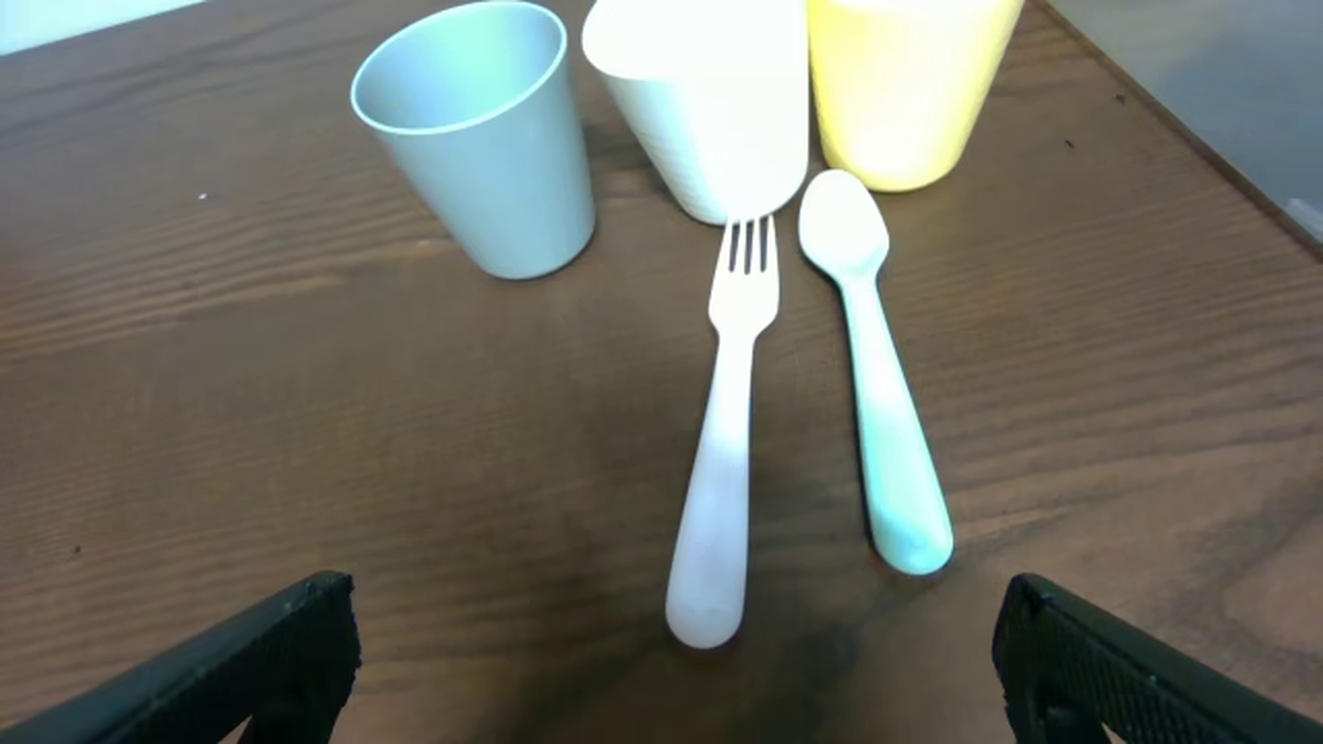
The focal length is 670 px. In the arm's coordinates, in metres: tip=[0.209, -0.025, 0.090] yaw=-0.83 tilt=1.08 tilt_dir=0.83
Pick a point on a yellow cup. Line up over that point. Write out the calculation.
Yellow cup: at (902, 52)
Where the gripper would land: (717, 721)
Offset right in the picture ≈ 0.072 m
Offset up in the picture ≈ 0.184 m
Picture right, in the arm's axes = (cos(yaw), sin(yaw)) = (cos(-0.83), sin(-0.83)) = (0.675, -0.738)
Picture up, in the arm's axes = (-sin(yaw), cos(yaw)) = (0.738, 0.675)
Move = offset right × picture right + offset up × picture up = 0.072 × (0.675, -0.738) + 0.184 × (0.738, 0.675) = (0.184, 0.071) m
New position = tip + move = (0.209, -0.025) + (0.184, 0.071) = (0.393, 0.046) m
Length of the move = √(0.184² + 0.071²) = 0.197 m
Lined up before the move (within 0.02 m)? 0.197 ≥ 0.02, so no
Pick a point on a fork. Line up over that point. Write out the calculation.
Fork: at (710, 567)
Where the gripper would land: (717, 721)
Offset right in the picture ≈ -0.001 m
Offset up in the picture ≈ 0.039 m
Picture right, in the arm's axes = (cos(yaw), sin(yaw)) = (cos(-0.83), sin(-0.83)) = (0.675, -0.738)
Picture up, in the arm's axes = (-sin(yaw), cos(yaw)) = (0.738, 0.675)
Move = offset right × picture right + offset up × picture up = -0.001 × (0.675, -0.738) + 0.039 × (0.738, 0.675) = (0.028, 0.027) m
New position = tip + move = (0.209, -0.025) + (0.028, 0.027) = (0.237, 0.002) m
Length of the move = √(0.028² + 0.027²) = 0.039 m
Lined up before the move (within 0.02 m)? 0.039 ≥ 0.02, so no
